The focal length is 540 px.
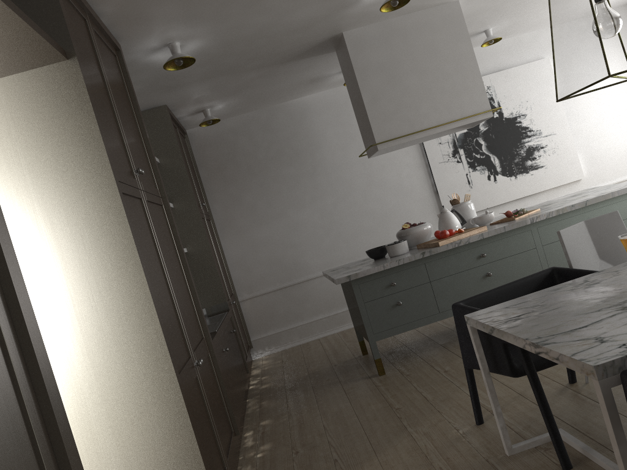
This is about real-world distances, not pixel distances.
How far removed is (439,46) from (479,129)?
1.82 m

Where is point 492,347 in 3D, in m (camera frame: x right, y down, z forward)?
(0.71, 0.45, 2.16)

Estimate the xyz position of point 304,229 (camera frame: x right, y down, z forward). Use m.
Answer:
(-0.09, -0.05, 5.48)

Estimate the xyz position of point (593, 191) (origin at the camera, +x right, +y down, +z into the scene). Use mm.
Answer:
(2152, -337, 4181)

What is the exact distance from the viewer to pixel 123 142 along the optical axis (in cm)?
245

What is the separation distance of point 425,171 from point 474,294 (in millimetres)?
2160

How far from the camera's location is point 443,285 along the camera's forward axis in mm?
3685

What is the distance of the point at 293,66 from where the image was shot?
4.37m

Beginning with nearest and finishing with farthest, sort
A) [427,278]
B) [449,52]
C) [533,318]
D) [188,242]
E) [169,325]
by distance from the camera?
[533,318]
[169,325]
[427,278]
[449,52]
[188,242]

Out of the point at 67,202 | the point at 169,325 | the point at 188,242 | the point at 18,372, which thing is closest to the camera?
the point at 18,372

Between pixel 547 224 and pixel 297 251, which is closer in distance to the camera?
pixel 547 224

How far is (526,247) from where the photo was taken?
3733 mm

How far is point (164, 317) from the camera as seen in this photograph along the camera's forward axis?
221cm

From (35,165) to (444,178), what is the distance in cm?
431

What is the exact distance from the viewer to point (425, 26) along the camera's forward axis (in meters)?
3.97

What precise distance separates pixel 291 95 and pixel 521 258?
2.73 meters

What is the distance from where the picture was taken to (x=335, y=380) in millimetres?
3852

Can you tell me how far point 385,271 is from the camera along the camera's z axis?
3653 mm

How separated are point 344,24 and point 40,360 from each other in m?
3.33

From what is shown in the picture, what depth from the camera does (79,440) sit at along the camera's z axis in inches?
77.1

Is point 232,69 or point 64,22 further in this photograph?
point 232,69

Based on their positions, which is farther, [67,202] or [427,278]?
[427,278]

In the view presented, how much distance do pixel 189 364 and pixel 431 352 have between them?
2013mm
